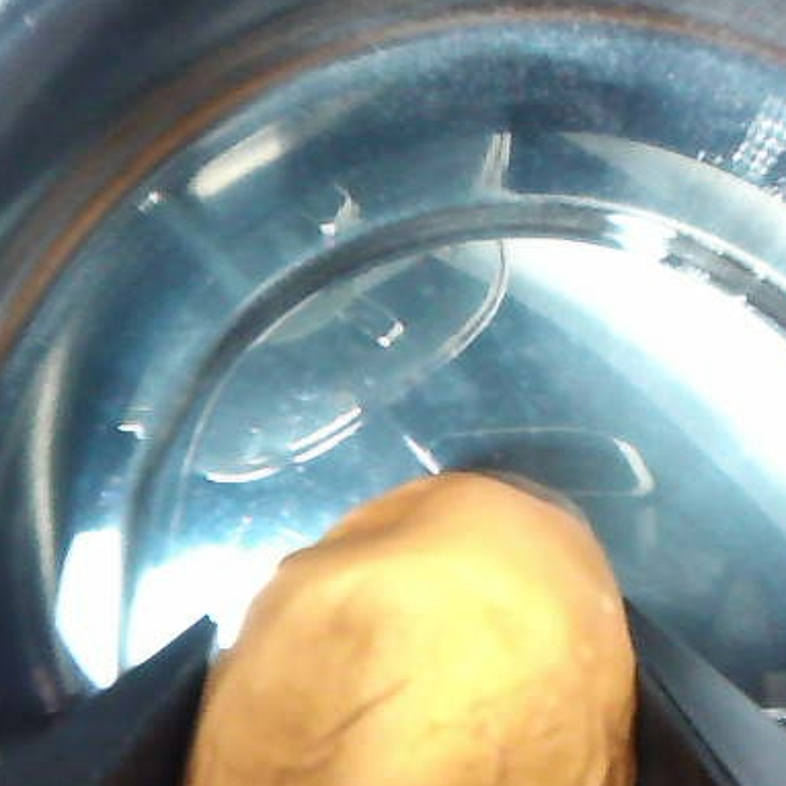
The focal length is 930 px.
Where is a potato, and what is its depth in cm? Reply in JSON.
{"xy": [413, 745], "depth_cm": 8.3}
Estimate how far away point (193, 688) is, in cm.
9.2
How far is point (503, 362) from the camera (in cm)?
15.3
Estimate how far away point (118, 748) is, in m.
0.08
